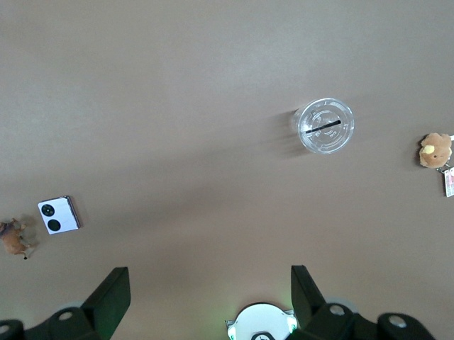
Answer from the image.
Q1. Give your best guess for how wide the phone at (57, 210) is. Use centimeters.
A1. approx. 8.0 cm

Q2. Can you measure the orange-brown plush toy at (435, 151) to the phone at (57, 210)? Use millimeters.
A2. approx. 871 mm

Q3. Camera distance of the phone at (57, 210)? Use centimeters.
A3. approx. 64.9 cm

